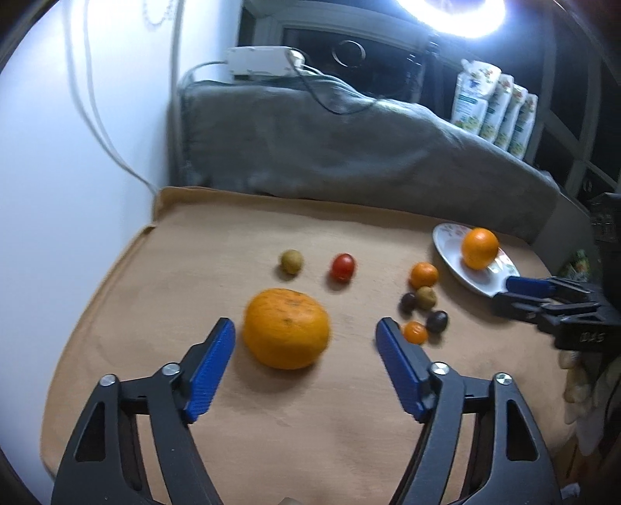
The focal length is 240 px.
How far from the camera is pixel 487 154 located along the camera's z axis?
30.2 centimetres

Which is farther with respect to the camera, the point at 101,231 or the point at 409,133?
the point at 409,133

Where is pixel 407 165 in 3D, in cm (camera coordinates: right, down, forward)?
(15.5, -14.1, 32.2)

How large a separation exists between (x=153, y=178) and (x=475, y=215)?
580 millimetres

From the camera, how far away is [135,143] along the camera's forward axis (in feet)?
0.74

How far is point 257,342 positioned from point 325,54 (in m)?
1.04

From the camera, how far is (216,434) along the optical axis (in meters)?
0.13

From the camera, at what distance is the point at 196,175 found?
34.2 centimetres

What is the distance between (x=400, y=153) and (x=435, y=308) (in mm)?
228

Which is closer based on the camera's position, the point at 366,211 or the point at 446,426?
the point at 446,426

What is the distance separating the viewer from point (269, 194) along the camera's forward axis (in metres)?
0.37

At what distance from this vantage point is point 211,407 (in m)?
0.15

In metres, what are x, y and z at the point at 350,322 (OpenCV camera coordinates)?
(0.045, 0.065, 0.233)

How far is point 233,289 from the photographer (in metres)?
0.24

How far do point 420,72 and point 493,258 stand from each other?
1.200ft

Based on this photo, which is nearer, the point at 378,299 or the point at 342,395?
the point at 342,395

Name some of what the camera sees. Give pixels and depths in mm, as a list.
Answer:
- big orange (286, 328): 164 mm
- tan counter (155, 311): 205 mm

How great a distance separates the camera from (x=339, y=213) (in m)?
0.38
